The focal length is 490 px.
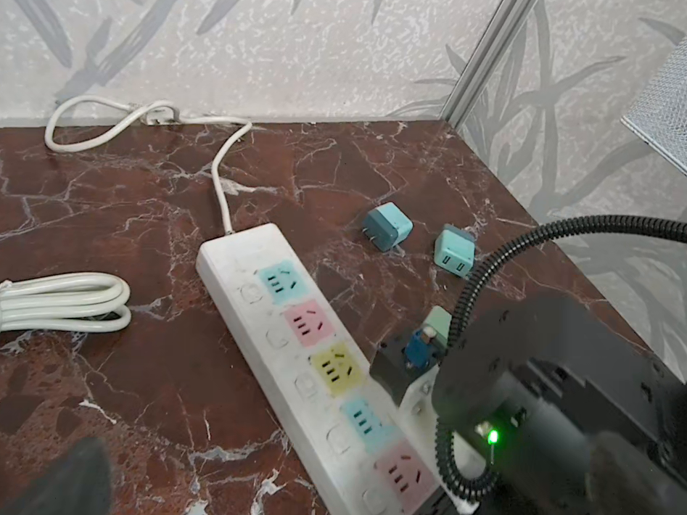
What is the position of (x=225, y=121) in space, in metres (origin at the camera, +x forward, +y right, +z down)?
(0.586, -0.145, -0.158)

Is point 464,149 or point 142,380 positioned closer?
point 142,380

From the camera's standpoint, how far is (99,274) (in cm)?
38.5

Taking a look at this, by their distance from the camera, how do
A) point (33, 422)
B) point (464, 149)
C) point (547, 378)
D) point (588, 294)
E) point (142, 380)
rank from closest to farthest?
point (547, 378)
point (33, 422)
point (142, 380)
point (588, 294)
point (464, 149)

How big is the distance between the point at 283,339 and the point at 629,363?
0.256 meters

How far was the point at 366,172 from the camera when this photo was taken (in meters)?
0.633

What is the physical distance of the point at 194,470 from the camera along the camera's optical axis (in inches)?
13.65

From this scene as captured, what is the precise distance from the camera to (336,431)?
0.367m

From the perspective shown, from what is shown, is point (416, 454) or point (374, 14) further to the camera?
point (374, 14)

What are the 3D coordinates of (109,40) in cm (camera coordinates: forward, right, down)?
(48.5, -24.3, -21.1)

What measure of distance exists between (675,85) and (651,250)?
0.217 metres

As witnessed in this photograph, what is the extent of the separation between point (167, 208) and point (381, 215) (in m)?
0.224

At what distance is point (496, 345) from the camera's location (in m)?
0.207

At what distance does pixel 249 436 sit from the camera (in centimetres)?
37.4

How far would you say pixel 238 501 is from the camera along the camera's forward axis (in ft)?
1.134

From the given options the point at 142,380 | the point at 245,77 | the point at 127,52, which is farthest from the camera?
the point at 245,77

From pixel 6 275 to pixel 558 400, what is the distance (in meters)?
0.386

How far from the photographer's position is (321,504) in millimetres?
365

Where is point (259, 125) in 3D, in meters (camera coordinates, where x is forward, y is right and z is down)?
(0.612, -0.108, -0.160)

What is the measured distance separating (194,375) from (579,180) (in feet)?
1.972

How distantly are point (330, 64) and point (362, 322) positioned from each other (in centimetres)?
35.4

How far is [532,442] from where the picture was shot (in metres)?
0.187

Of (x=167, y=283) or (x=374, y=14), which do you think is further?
(x=374, y=14)
